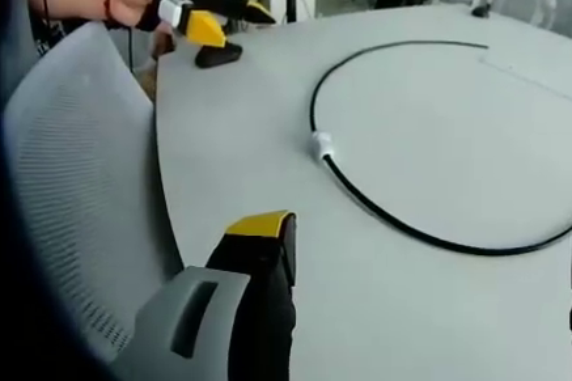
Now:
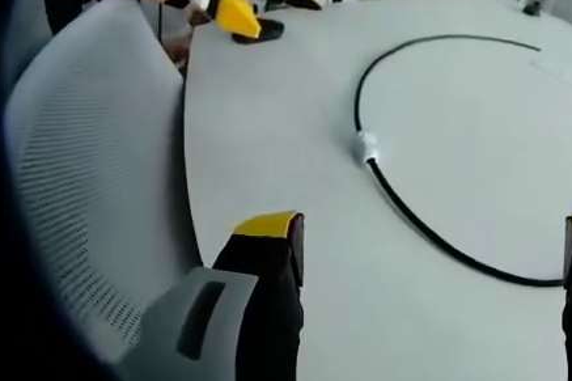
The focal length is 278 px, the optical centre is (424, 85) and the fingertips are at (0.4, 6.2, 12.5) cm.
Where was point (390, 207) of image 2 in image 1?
[349, 198]
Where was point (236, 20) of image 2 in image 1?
[205, 33]
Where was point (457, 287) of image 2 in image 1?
[427, 268]
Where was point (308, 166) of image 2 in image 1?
[272, 169]
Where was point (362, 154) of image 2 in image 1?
[318, 152]
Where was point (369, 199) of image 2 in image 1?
[329, 193]
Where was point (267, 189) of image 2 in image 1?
[239, 193]
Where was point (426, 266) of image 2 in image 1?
[394, 252]
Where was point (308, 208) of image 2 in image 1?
[292, 209]
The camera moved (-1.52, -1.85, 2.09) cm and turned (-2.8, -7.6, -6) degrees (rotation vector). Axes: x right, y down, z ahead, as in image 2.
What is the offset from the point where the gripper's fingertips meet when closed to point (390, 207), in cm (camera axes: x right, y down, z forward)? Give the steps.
In image 1: (349, 198)
Lens distortion: large, but it mostly cancels out here
With the camera's turn undone = (349, 198) rotated by (2.8, 7.6, 6) degrees = (378, 173)
Parallax in y = 173 - 207 = -34 px
Pixels from centre = 173 - 85 = 88 px
Depth = (focal length * move down - pixels from centre * move ahead) / parallax = (278 * (-1.85) - 88 * 2.09) / (-34) = (-514.3 - 183.92) / (-34) = -698.22 / (-34) = 20.5 cm
Right of the camera ~ -2.7 cm
Down from the camera ~ 9.7 cm
Offset = (right, down, depth) - fingertips = (-2.7, 9.7, 20.5) - (0.4, 6.2, 12.5) = (-3.1, 3.5, 8.0) cm
Between the fingers? no
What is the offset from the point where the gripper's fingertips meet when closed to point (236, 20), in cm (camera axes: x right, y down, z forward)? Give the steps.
In image 1: (205, 33)
Lens distortion: too large to triangulate
Depth by eye ~ 17.1 cm
Right of the camera ~ -14.3 cm
Down from the camera ~ -4.9 cm
Offset = (right, down, depth) - fingertips = (-14.3, -4.9, 17.1) - (0.4, 6.2, 12.5) = (-14.7, -11.1, 4.6) cm
Between the fingers? no
